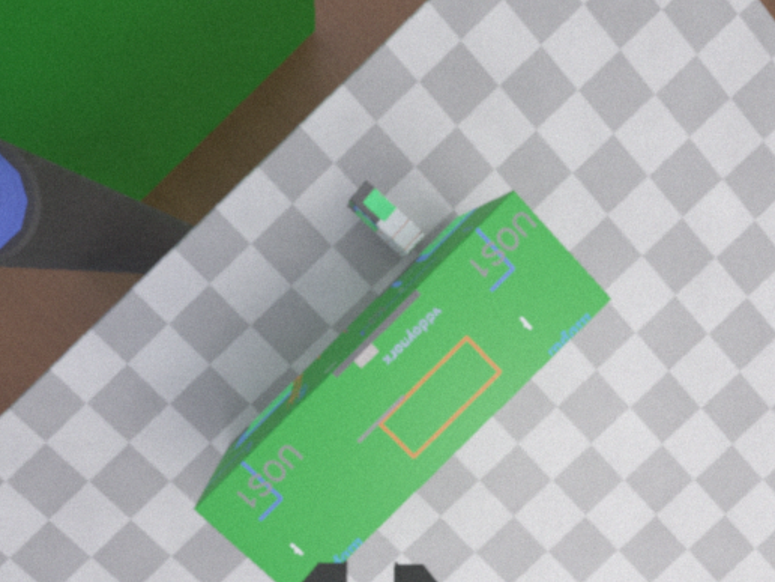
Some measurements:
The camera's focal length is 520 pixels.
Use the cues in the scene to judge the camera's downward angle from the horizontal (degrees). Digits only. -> 83
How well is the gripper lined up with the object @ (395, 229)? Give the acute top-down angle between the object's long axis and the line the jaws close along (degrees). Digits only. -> 41
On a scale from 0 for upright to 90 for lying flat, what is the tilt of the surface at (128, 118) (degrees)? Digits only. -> 0
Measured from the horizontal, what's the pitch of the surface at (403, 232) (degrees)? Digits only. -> 0
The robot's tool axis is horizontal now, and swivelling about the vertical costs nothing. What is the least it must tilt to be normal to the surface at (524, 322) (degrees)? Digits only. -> 90
